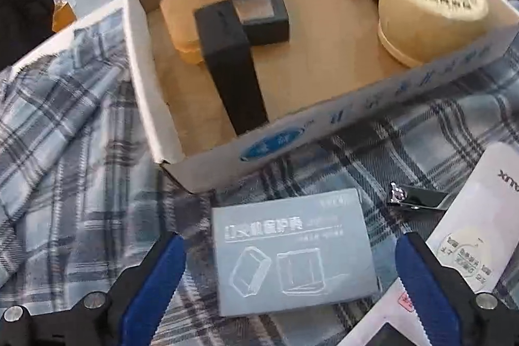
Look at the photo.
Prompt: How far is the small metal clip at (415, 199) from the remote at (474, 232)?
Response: around 3 cm

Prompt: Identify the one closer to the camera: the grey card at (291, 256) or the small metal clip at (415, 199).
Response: the grey card

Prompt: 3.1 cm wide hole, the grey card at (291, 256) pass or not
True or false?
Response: false

